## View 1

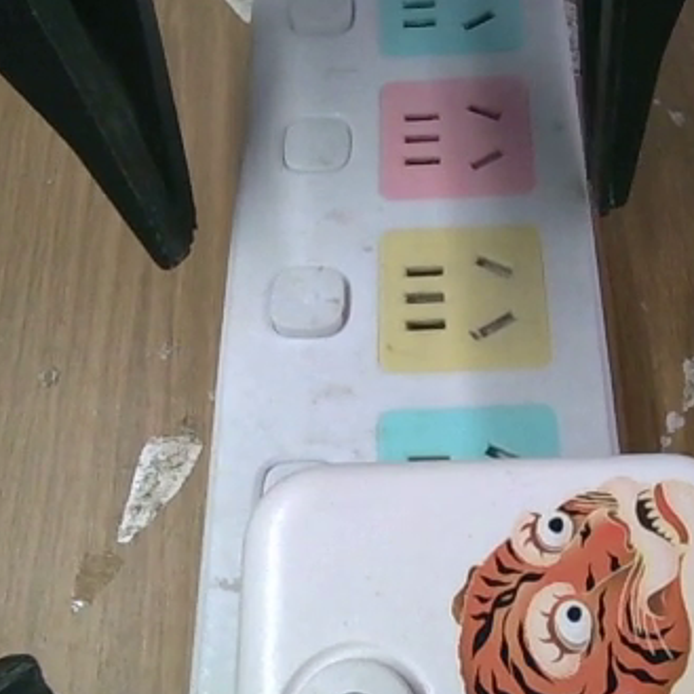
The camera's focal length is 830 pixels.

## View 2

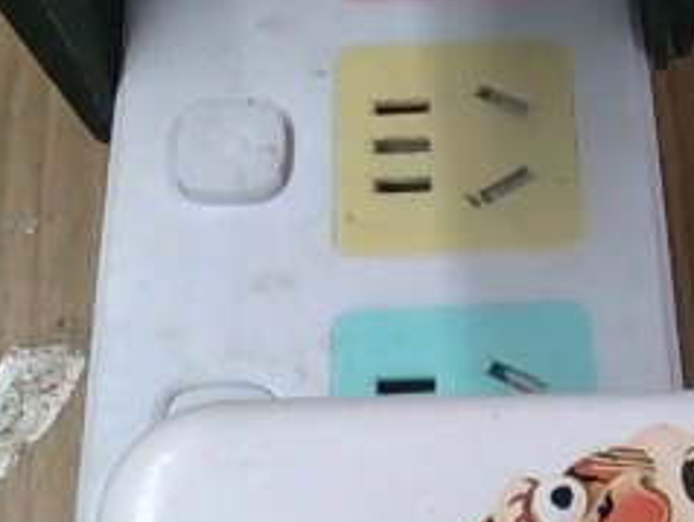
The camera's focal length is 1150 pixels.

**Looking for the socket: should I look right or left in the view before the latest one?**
right

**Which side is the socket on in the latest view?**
right

